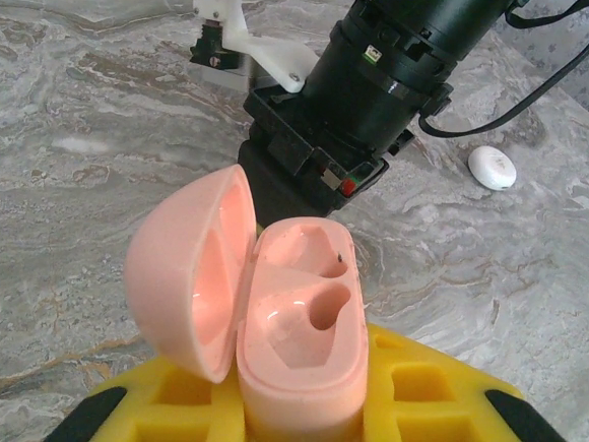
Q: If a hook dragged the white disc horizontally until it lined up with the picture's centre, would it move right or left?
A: left
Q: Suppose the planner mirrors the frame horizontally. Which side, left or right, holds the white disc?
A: left
